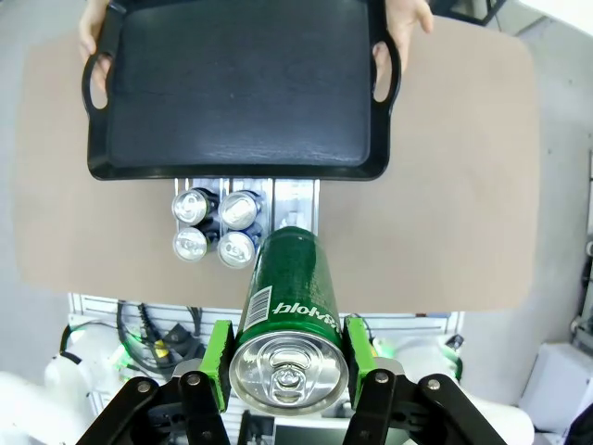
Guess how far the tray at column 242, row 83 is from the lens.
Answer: About 39.4 cm
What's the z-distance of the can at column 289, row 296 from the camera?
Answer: About 14.2 cm
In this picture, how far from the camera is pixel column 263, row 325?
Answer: About 12.2 cm
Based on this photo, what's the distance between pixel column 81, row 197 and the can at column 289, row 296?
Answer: About 63.9 cm
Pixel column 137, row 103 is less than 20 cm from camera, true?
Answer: No
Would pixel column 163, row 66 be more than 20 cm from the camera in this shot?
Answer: Yes
